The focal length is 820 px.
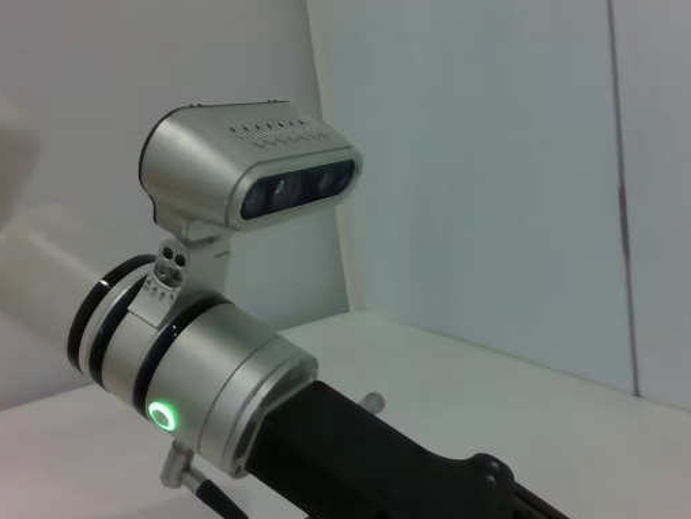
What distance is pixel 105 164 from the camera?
0.772 m

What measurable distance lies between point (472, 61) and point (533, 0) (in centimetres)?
7.4

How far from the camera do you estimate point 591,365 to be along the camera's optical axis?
584 mm

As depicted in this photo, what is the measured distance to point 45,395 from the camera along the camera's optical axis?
761 millimetres

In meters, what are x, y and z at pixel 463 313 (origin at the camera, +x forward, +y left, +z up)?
(0.689, -0.099, -0.046)

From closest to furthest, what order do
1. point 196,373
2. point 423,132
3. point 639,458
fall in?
point 196,373, point 639,458, point 423,132

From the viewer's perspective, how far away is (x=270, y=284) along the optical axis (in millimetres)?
858

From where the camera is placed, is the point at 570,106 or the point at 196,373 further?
the point at 570,106

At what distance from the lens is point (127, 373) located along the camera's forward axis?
315 millimetres

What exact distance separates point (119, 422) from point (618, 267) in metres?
0.376

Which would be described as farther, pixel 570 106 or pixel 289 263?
pixel 289 263

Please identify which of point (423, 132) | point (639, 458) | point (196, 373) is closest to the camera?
point (196, 373)

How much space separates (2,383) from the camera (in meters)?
0.747

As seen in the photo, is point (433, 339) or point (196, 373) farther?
point (433, 339)

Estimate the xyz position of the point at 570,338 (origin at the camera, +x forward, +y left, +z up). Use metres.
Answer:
(0.595, -0.165, -0.058)

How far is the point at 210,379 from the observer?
0.306 m

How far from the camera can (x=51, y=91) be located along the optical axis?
2.431 ft

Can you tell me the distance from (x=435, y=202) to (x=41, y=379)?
15.24 inches

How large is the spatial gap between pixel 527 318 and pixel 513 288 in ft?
0.083

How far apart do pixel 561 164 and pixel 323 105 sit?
1.148 feet

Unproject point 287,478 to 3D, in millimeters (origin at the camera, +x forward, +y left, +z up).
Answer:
(297, 21, -79)

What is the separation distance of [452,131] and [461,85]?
1.48 inches

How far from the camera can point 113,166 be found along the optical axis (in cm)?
77.6
